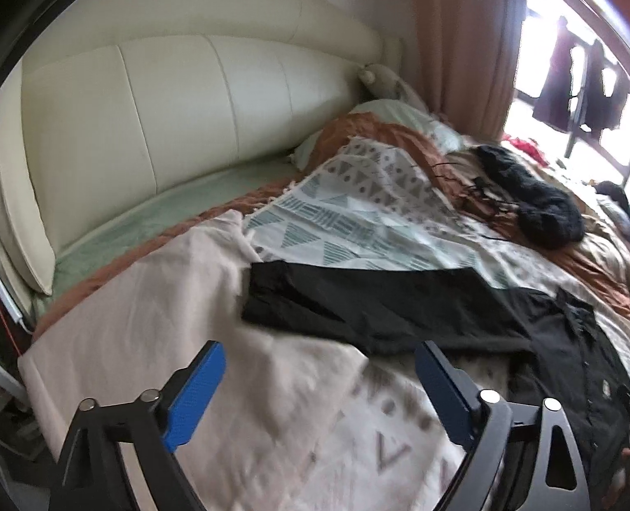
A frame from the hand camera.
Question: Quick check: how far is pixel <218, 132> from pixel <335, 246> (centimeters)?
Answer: It comes to 37.6 cm.

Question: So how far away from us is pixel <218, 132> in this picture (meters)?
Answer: It's 0.506 m away.

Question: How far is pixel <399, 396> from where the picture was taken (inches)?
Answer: 9.2 in, roughly.

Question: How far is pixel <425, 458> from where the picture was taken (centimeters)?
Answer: Around 17.3 cm.

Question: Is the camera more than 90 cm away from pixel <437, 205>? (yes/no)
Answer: No.

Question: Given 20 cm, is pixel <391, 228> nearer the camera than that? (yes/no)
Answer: No.

